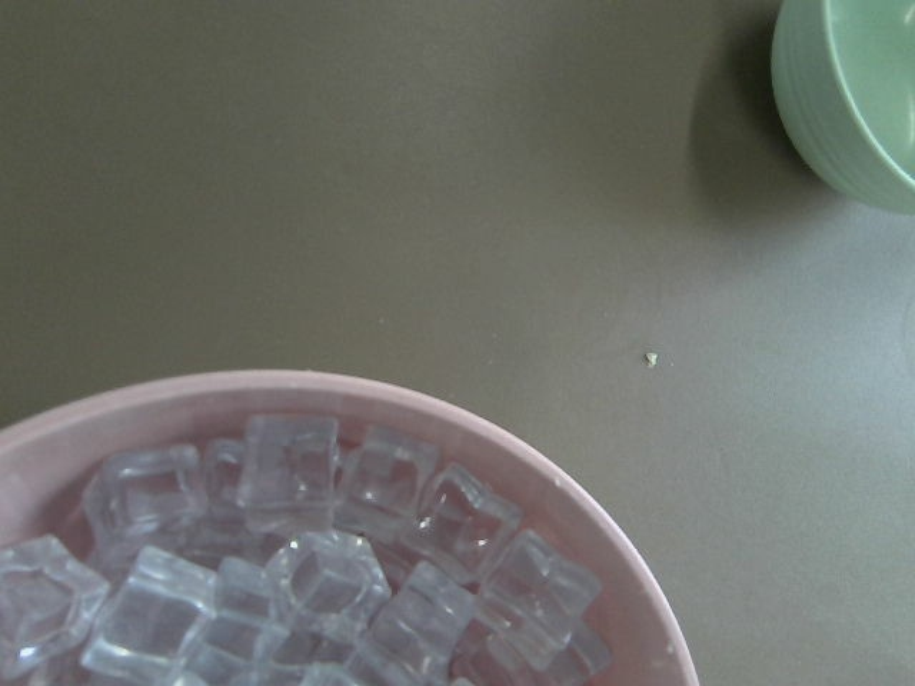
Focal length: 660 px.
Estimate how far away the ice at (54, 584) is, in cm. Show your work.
Actual size ≈ 2.4 cm
Edge pixels: (54, 538), (54, 655)
Size in the image = 655 - 538 = 117 px
Depth = focal length × actual size / size in the image = 660 × 2.4 / 117 = 13.5 cm
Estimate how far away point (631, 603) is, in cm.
15.6
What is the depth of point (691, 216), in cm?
27.8
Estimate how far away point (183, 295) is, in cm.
21.8
